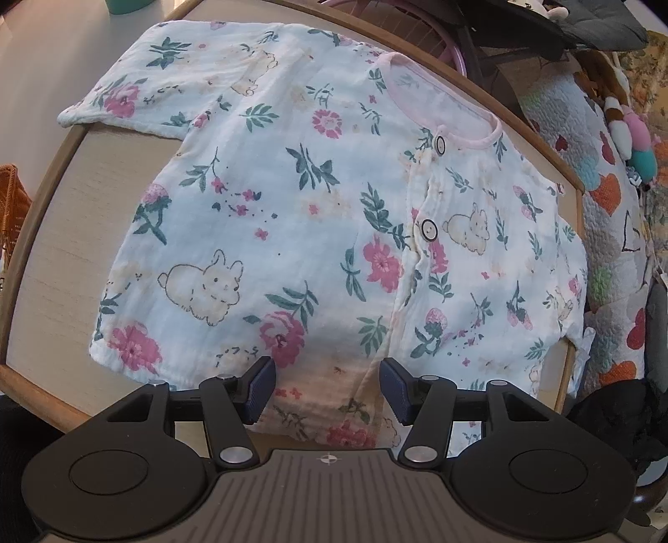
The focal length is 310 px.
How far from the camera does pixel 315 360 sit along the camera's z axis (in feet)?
0.572

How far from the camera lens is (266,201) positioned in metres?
0.174

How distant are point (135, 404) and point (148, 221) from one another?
110 mm

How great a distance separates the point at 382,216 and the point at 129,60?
0.223 metres

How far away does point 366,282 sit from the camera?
18.8cm

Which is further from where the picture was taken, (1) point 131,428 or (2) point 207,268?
(2) point 207,268

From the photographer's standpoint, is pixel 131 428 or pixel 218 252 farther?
pixel 218 252

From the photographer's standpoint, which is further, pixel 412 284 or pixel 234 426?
pixel 412 284

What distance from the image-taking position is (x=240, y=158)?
0.543 feet

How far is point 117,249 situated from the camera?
5.89 inches

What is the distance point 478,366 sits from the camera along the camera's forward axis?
0.211 m

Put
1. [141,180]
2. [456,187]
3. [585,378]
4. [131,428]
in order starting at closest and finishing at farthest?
[131,428]
[141,180]
[456,187]
[585,378]

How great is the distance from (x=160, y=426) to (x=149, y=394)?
21mm

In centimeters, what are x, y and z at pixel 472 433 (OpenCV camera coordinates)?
(10.7, 11.3, 20.1)

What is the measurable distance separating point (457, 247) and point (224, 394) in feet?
0.615

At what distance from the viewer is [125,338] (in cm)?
13.8

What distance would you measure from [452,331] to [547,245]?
0.477 feet

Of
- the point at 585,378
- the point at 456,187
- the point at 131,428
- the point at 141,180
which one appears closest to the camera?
the point at 131,428

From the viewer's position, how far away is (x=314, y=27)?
209 mm

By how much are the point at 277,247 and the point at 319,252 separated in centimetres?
2.5

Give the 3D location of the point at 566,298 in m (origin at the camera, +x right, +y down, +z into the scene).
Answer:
(0.229, 0.013, 0.242)

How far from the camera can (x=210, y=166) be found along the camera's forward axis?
161 millimetres

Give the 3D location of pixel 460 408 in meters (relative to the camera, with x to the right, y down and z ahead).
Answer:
(0.041, 0.039, 0.088)
